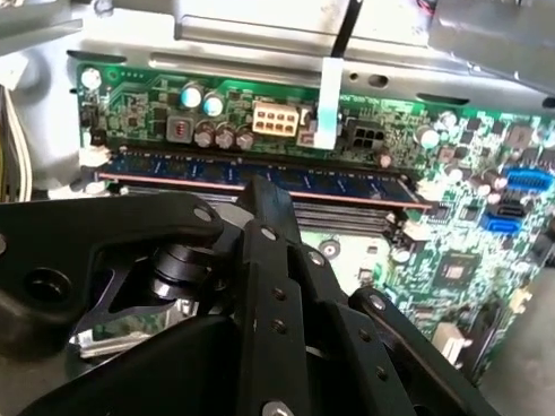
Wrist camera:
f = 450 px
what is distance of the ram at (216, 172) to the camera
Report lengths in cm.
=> 18.3 centimeters
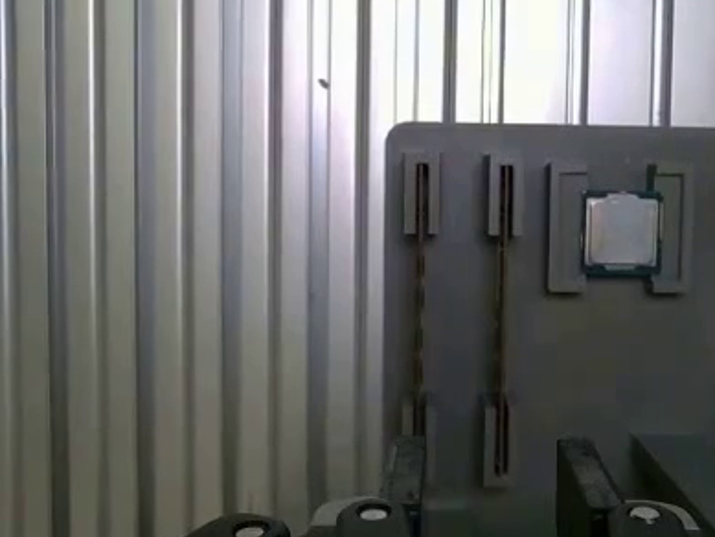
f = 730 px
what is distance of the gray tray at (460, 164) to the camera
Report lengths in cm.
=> 32.1 centimeters
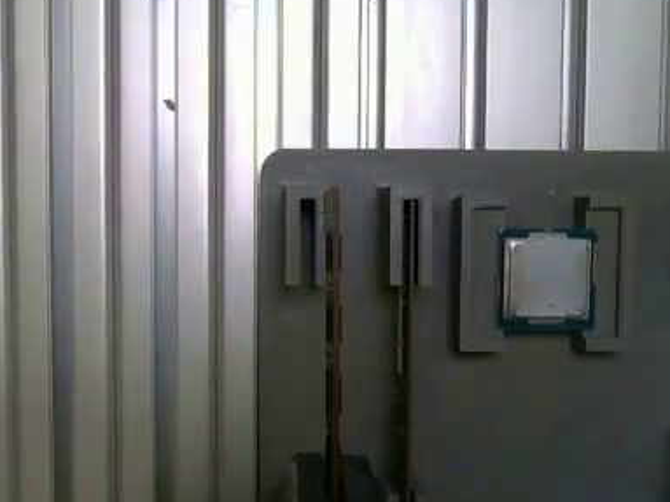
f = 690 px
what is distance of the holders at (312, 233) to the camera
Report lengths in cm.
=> 25.0 centimeters
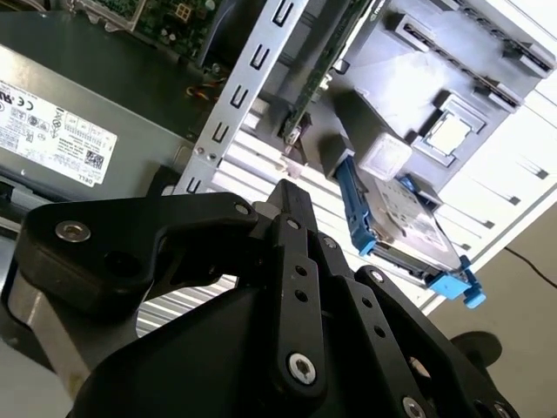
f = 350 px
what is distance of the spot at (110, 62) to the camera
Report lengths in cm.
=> 23.4 centimeters
